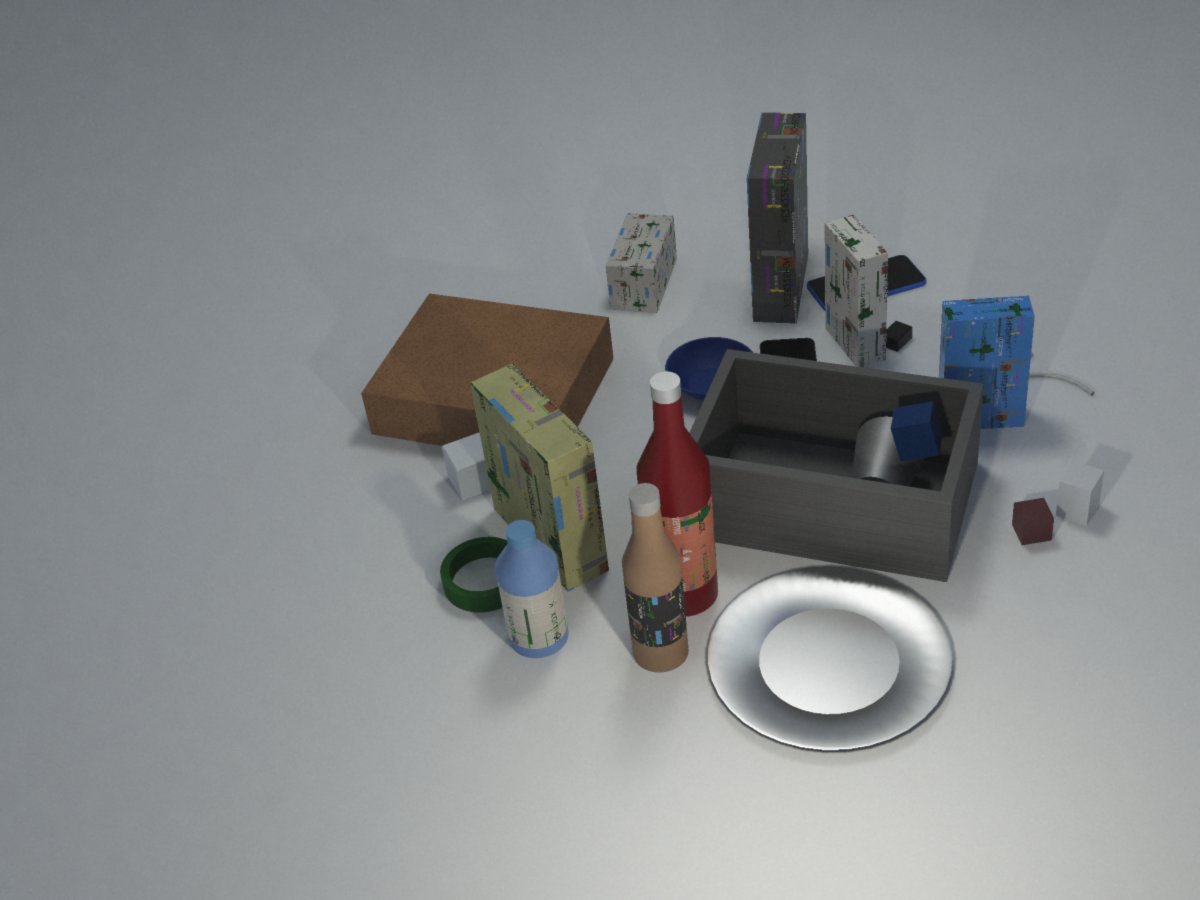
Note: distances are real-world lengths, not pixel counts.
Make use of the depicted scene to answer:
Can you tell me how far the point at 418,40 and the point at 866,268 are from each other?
1.197 m

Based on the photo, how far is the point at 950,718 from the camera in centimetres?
167.0

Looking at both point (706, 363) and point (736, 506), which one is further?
point (706, 363)

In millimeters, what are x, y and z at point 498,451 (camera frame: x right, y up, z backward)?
(-114, -2, -1855)

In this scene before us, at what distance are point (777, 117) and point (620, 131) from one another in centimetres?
49.2

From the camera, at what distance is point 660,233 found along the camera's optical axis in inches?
88.11

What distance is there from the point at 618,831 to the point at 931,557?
1.521ft

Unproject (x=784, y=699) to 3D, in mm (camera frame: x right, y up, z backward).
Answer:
(190, -256, -1703)

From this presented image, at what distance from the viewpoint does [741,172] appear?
2.467m

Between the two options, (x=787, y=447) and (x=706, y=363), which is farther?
(x=706, y=363)

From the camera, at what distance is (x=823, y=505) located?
5.888ft

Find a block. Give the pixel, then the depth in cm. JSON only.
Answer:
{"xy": [1032, 521], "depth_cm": 181.8}

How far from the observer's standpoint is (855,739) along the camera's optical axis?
64.76 inches

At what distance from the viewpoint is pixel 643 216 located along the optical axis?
2273 millimetres

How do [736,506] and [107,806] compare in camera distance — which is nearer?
[107,806]

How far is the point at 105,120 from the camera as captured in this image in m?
2.777

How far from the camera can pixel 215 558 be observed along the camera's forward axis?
1.949 m

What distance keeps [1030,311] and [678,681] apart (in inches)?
23.16
